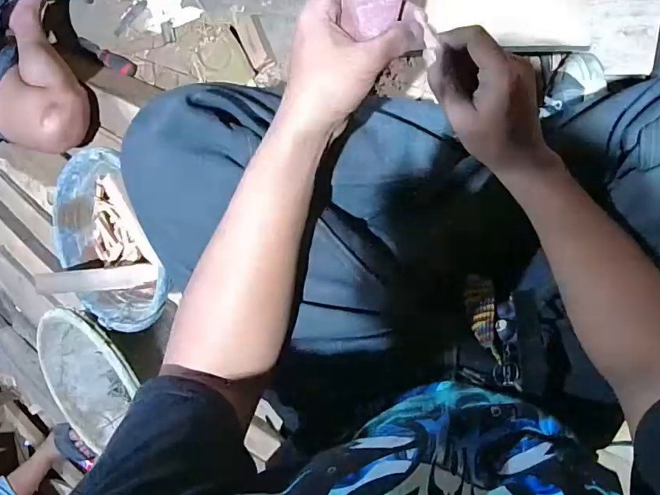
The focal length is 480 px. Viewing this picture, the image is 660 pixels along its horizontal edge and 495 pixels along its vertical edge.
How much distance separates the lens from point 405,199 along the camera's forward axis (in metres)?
0.48

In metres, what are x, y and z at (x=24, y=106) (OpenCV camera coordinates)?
(-0.533, -0.233, 0.672)

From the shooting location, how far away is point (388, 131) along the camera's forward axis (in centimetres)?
47.0

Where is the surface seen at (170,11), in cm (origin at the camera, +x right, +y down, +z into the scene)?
(-31.4, -44.5, 79.7)

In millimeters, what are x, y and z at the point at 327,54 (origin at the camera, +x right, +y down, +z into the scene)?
(-3, -130, 304)

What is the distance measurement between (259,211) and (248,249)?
0.095ft

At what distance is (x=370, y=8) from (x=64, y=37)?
106.8 cm

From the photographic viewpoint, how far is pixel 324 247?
1.391 ft

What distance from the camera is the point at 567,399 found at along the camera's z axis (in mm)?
391

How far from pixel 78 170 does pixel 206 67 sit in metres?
0.32

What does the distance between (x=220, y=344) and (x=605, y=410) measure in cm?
37.0

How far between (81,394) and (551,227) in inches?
32.09

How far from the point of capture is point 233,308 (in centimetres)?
34.6

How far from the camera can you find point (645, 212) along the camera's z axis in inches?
13.15

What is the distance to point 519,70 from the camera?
0.30 meters

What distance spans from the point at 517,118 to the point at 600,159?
11.6 centimetres

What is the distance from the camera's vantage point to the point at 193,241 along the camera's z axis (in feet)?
1.23

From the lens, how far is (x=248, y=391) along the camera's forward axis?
1.217 ft
